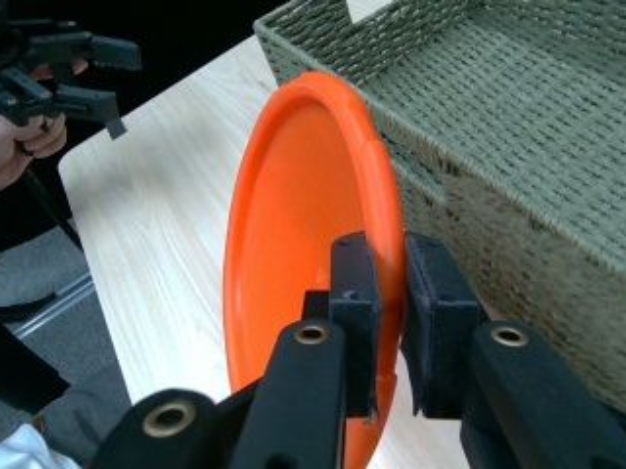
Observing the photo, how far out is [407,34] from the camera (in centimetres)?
43.3

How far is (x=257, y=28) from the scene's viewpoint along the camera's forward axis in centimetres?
35.1

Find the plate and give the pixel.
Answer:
[306,225]

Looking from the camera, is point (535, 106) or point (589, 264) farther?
point (535, 106)

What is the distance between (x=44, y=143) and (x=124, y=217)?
10.0cm

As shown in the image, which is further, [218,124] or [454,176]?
[218,124]

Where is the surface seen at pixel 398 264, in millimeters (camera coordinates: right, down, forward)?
(18, 7, 91)

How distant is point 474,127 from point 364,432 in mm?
328

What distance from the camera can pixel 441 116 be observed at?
0.391 m

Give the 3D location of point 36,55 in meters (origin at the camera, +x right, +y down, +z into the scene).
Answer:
(-0.243, -0.158, 0.389)

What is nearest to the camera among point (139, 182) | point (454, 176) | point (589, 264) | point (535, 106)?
point (589, 264)

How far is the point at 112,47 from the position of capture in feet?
1.325

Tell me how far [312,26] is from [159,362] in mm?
315

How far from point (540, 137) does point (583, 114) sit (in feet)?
0.139

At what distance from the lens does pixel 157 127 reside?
54.6cm

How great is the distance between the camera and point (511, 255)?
217 millimetres

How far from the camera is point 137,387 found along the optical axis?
1.117 ft

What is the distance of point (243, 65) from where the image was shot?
1.852 feet
